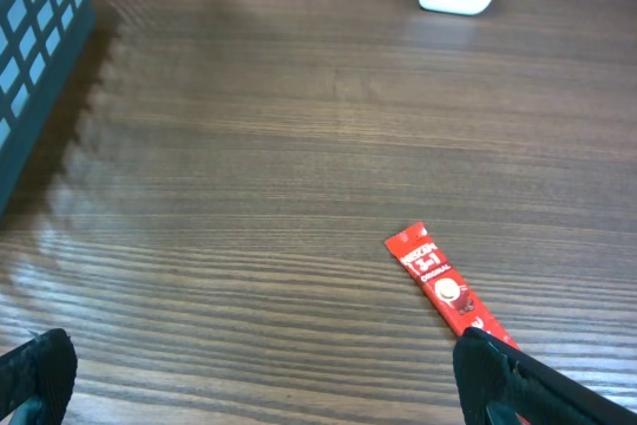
the small red packet distance from viewpoint - 26.0 centimetres
the small red packet lateral offset from jaws - right by 13.5 centimetres
